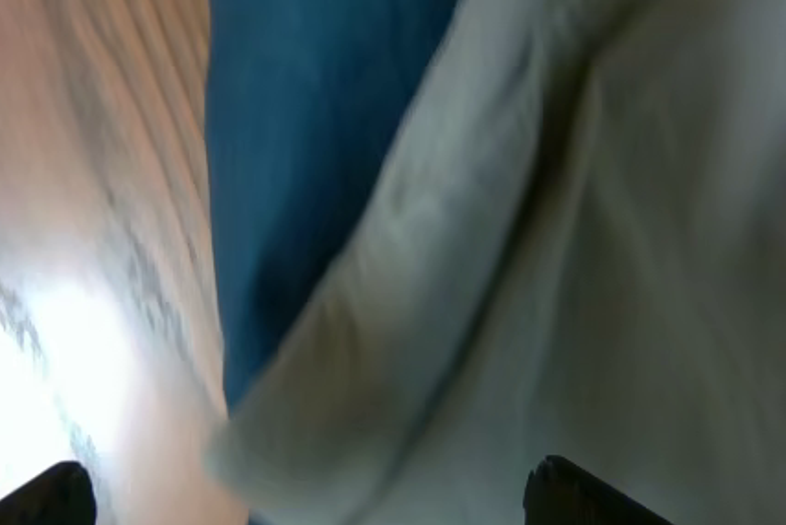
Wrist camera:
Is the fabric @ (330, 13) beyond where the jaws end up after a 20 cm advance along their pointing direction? No.
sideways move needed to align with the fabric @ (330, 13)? Right by 0.5 cm.
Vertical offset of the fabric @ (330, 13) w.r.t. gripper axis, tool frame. Up by 6.7 cm.
